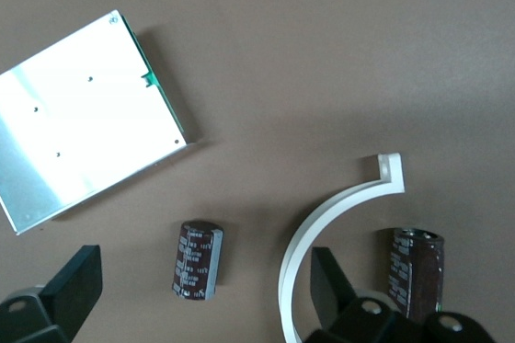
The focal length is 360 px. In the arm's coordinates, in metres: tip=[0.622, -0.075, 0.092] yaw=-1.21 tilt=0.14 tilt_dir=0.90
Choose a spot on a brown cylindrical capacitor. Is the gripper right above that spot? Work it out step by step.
Brown cylindrical capacitor: at (201, 237)
Spot straight below the gripper: (224, 219)
Gap right in the image ~ -0.013 m
Gap up in the image ~ -0.006 m
Image right, in the arm's axes = (cos(yaw), sin(yaw)) = (cos(-1.21), sin(-1.21)) = (0.353, -0.936)
Image up, in the arm's axes = (-sin(yaw), cos(yaw)) = (0.936, 0.353)
Move = gap right * image right + gap up * image up = -0.013 * (0.353, -0.936) + (-0.006) * (0.936, 0.353) = (-0.010, 0.010) m
Target = tip + move = (0.622, -0.075) + (-0.010, 0.010) = (0.612, -0.065) m
Distance to move = sqrt((-0.010)**2 + 0.010**2) = 0.014 m
Lined up (within 0.02 m)? 0.014 < 0.02, so yes
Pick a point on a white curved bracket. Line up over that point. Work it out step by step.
White curved bracket: at (389, 184)
Spot straight below the gripper: (224, 219)
Gap right in the image ~ 0.109 m
Gap up in the image ~ 0.028 m
Image right, in the arm's axes = (cos(yaw), sin(yaw)) = (cos(-1.21), sin(-1.21)) = (0.353, -0.936)
Image up, in the arm's axes = (-sin(yaw), cos(yaw)) = (0.936, 0.353)
Move = gap right * image right + gap up * image up = 0.109 * (0.353, -0.936) + 0.028 * (0.936, 0.353) = (0.065, -0.092) m
Target = tip + move = (0.622, -0.075) + (0.065, -0.092) = (0.687, -0.167) m
Distance to move = sqrt(0.065**2 + (-0.092)**2) = 0.113 m
Lined up before the move (within 0.02 m)? 0.113 >= 0.02, so no
